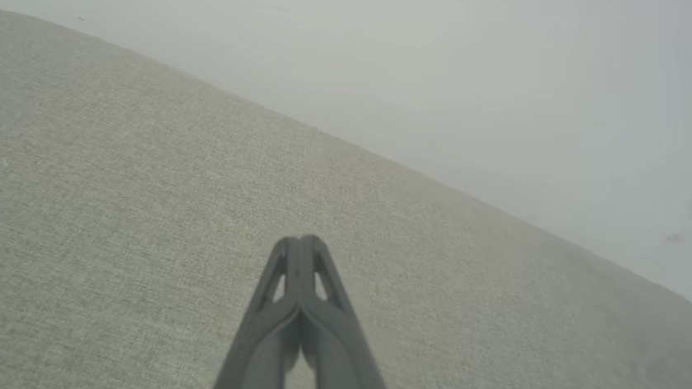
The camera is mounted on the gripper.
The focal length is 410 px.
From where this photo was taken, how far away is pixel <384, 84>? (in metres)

0.653 m

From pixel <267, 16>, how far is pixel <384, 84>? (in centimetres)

20.2 cm

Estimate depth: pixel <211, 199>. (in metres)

0.277 m

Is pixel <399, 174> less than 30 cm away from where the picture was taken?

no

